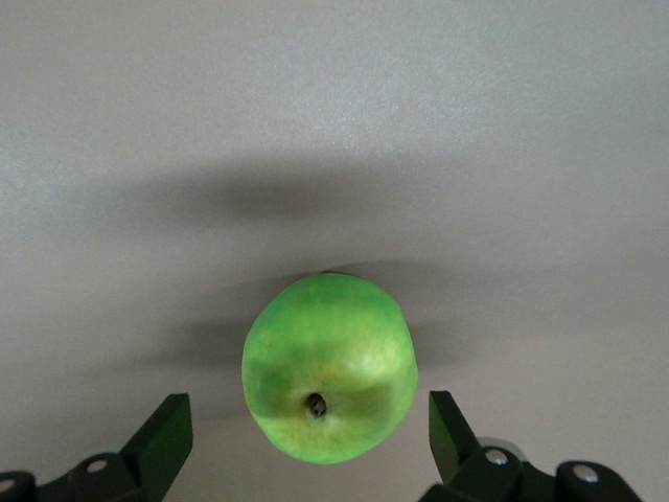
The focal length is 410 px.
> Find the true width of the round green apple at x=330, y=370. [millimeters]
75 millimeters
